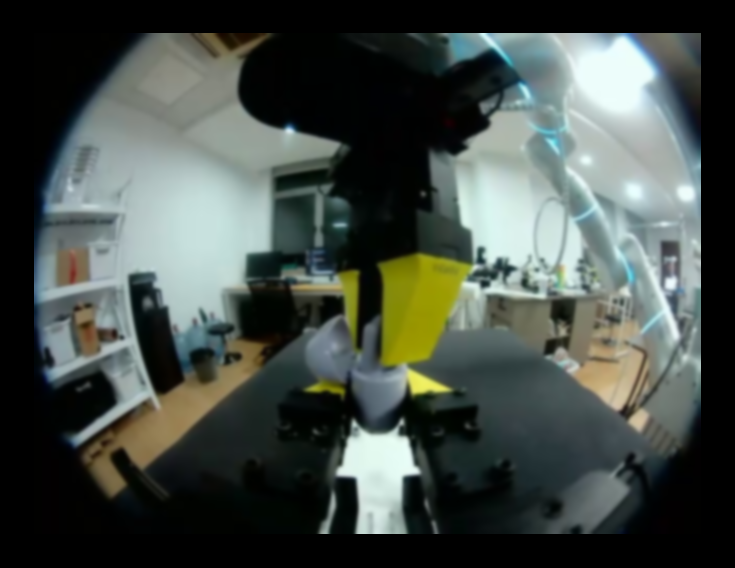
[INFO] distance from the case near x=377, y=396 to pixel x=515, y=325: 1.53 m
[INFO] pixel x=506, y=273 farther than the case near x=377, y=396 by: 1.55 m
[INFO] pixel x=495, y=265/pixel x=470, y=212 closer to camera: pixel x=495, y=265
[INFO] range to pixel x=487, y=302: 1.67 m
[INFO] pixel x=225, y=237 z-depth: 2.26 m
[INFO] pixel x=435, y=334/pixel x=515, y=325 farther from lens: pixel x=515, y=325
